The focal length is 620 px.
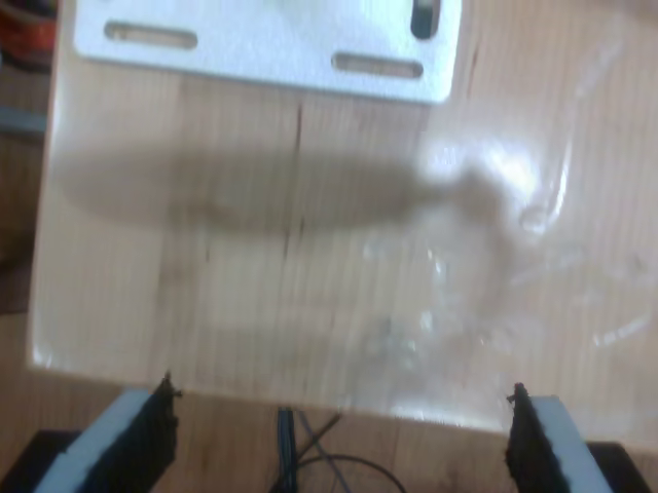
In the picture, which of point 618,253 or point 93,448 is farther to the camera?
point 618,253

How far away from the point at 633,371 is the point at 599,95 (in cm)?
9.9

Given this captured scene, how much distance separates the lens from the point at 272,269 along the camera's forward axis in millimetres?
222

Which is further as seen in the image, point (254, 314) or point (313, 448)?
point (313, 448)

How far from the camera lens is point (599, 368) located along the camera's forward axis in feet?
0.746

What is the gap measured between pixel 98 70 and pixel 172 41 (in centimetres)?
2.7

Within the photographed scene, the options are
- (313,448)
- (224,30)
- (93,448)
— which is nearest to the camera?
(93,448)

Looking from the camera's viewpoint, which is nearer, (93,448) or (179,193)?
(93,448)

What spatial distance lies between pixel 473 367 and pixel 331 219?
7.4 centimetres

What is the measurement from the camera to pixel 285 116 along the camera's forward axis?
217 mm

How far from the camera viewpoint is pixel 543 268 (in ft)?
0.734

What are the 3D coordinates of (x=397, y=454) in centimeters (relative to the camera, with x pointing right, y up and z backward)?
(7.8, -27.2, -81.4)

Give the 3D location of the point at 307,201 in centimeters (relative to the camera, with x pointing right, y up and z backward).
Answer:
(-1.0, 1.5, -22.0)

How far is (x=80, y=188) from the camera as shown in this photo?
0.715ft

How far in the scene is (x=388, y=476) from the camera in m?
0.818

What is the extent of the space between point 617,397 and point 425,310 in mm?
77

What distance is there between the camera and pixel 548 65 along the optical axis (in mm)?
217

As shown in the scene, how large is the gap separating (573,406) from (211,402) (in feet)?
2.126

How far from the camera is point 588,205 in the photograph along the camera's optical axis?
222 millimetres

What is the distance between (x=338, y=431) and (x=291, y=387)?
2.024 ft

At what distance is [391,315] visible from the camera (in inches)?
8.84

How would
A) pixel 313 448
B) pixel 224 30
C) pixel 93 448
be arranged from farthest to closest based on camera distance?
pixel 313 448 → pixel 224 30 → pixel 93 448

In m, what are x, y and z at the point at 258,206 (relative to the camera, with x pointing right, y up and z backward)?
(-0.027, 0.013, -0.220)
